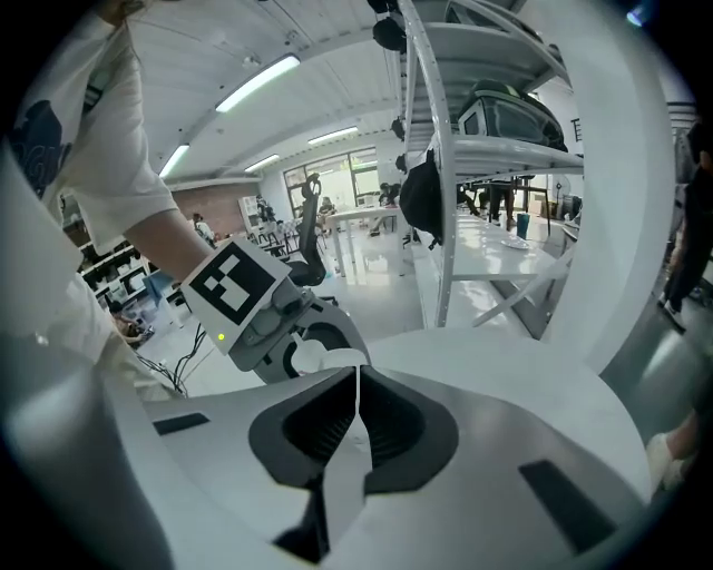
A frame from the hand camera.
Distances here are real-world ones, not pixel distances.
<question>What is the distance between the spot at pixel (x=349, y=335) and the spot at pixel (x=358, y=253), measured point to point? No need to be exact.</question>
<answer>They're about 114 inches apart.</answer>
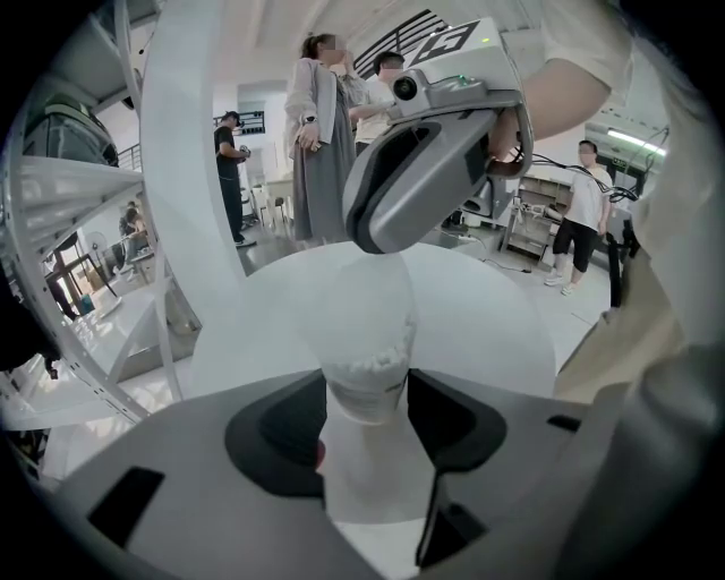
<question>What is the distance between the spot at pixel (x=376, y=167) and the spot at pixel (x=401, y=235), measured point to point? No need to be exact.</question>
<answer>They're about 2 inches apart.</answer>
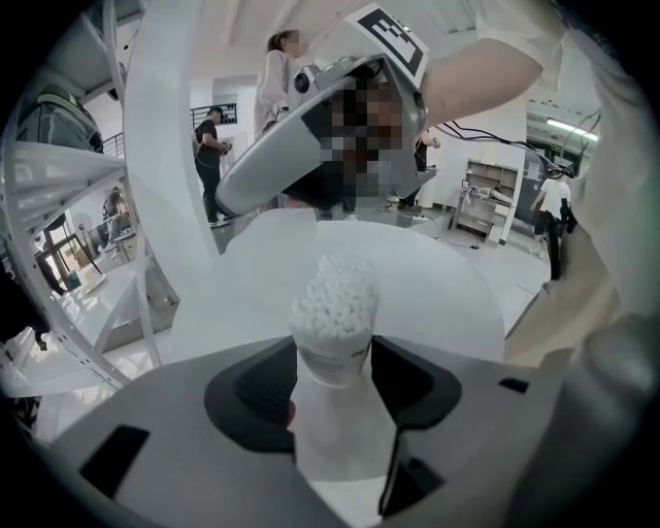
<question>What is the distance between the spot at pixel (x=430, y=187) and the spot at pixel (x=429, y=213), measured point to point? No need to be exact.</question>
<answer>They're about 25 inches apart.</answer>
